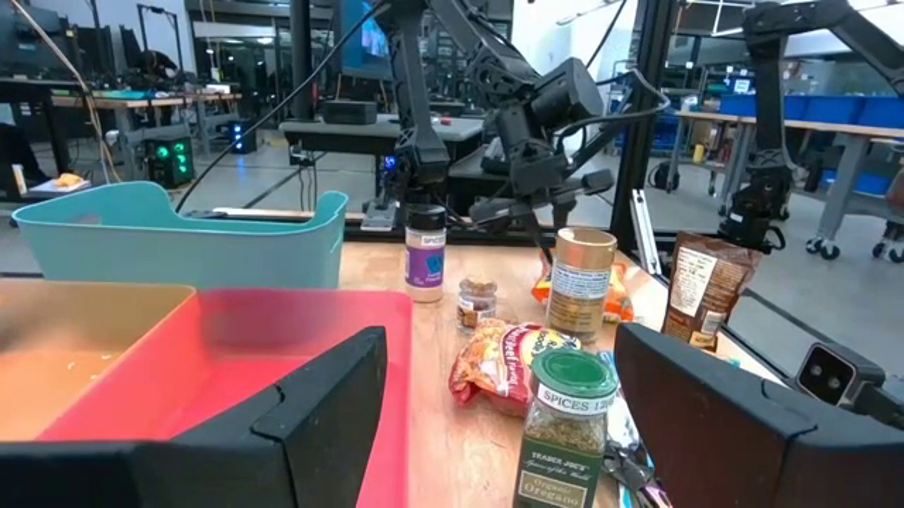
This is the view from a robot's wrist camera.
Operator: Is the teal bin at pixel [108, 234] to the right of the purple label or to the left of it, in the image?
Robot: Left
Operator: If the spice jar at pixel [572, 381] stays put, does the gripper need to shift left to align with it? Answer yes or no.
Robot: No
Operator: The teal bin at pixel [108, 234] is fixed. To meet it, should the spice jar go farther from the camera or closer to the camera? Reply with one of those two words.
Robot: Farther
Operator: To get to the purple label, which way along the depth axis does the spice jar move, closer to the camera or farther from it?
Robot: Farther
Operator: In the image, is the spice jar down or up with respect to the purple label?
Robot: Down
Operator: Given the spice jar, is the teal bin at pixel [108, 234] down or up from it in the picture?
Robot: Up
